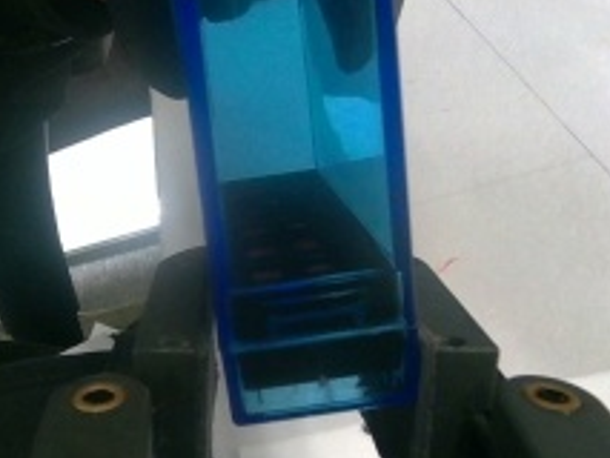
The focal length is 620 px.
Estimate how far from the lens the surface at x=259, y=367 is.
About 7.9 centimetres.

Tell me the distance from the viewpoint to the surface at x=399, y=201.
Approximately 7.7 centimetres.

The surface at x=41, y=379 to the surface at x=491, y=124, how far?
Estimated: 23.9 centimetres.

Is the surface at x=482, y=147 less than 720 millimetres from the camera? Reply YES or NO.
YES

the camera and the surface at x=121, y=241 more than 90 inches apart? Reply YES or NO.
NO

